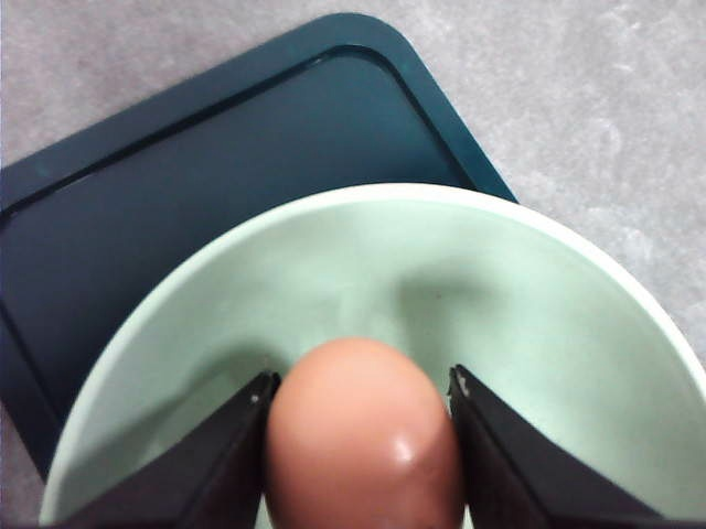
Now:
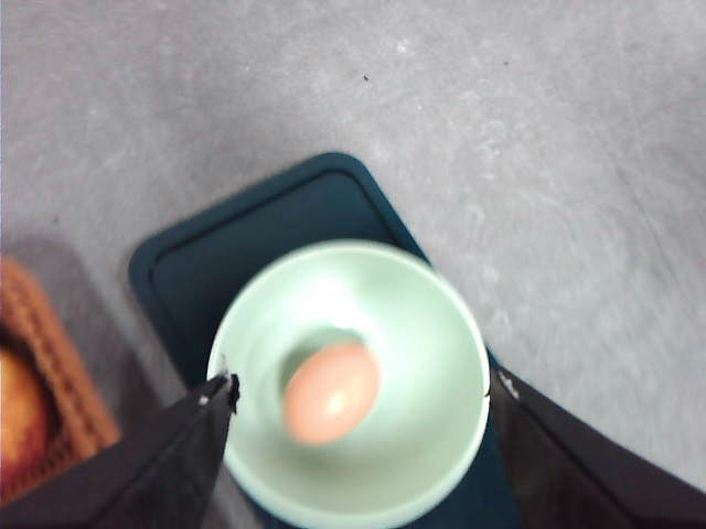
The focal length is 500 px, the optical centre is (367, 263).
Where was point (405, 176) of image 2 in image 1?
[478, 65]
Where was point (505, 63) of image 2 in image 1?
out of view
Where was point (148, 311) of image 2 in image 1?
out of view
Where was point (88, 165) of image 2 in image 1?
out of view
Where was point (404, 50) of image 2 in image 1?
out of view
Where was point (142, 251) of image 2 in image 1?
out of view
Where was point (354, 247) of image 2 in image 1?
[413, 187]
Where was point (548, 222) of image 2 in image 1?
out of view
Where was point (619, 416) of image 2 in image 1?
out of view
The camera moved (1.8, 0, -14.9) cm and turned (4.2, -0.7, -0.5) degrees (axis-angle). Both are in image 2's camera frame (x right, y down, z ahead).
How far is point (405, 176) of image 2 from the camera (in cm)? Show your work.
In image 1: (478, 65)
Lens distortion: small
Without the rotation = (478, 65) rotated by (-4.2, 0.7, 0.5) degrees = (483, 107)
Disparity in x = 483 - 405 = 78 px
Pixels from centre = 483 - 367 = 116 px
Depth = (focal length * move right - pixels from centre * move ahead) / disparity = (500 * 1.8 - 116 * (-14.9)) / 78 = (900 - (-1728.4)) / 78 = 2628.4 / 78 = 33.7 cm
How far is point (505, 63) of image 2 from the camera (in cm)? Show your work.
In image 1: out of view, so can't triangulate
Depth by eye ~ 37.5 cm
